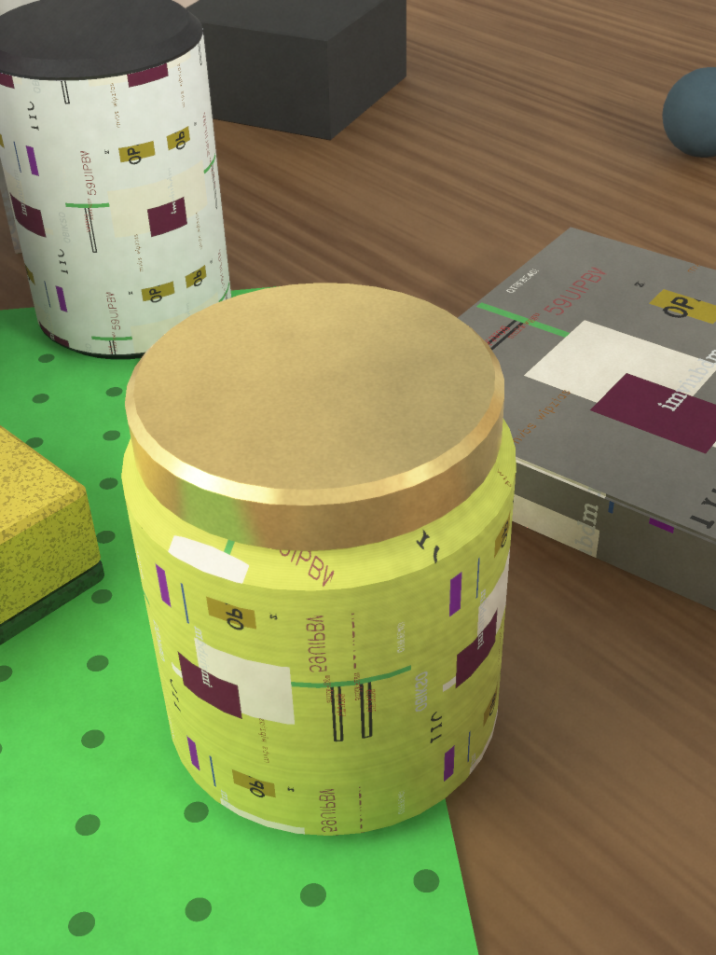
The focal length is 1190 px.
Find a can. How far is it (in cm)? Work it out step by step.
Position in the image: (112, 169)
Edge pixels: (7, 188), (217, 165)
Size in the image = √((217 − 7)² + (188 − 165)²) = 211 px
Physical size ≈ 7.1 cm
Distance from the camera = focal length × physical size ÷ size in the image = 1190 × 7.1 ÷ 211 = 40.0 cm
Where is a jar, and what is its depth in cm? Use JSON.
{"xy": [323, 549], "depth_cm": 21.9}
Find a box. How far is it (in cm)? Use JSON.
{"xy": [301, 61], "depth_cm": 56.4}
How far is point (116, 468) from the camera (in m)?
0.386
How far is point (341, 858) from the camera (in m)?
0.273
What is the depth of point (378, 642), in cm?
23.3
